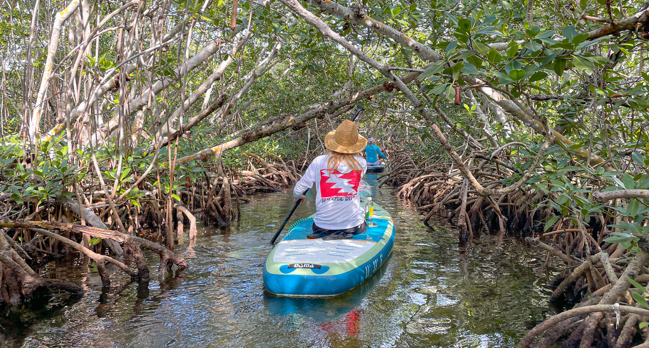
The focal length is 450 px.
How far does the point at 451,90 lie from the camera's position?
2.52 metres

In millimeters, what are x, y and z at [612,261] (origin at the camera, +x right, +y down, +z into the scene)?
(1996, 610, 3107)

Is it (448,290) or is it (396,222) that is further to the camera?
(396,222)

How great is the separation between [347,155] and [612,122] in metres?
2.16

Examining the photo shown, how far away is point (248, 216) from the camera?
7.79m

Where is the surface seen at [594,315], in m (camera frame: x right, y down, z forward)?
(1.53, 0.80, 2.53)

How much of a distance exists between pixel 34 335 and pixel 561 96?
4.15 meters

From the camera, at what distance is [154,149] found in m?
5.14

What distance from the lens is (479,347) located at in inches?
115

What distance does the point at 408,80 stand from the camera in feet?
13.9

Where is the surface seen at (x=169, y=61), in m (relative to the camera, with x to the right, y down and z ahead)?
(-1.77, -1.28, 5.11)

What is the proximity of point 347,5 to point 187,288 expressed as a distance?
424 centimetres

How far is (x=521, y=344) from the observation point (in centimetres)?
243

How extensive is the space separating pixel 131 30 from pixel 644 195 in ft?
14.2

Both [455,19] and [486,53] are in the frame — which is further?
[455,19]

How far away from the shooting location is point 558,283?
3.91 metres

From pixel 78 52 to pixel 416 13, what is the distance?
2912 millimetres

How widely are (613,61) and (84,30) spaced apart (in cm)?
388

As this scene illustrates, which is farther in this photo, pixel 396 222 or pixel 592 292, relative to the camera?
pixel 396 222

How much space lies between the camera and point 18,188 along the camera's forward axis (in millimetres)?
3852

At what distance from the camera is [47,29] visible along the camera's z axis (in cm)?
560

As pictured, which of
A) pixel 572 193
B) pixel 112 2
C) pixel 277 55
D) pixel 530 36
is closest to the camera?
pixel 530 36

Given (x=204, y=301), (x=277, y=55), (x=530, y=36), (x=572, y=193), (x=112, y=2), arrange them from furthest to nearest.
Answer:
1. (x=277, y=55)
2. (x=112, y=2)
3. (x=204, y=301)
4. (x=572, y=193)
5. (x=530, y=36)
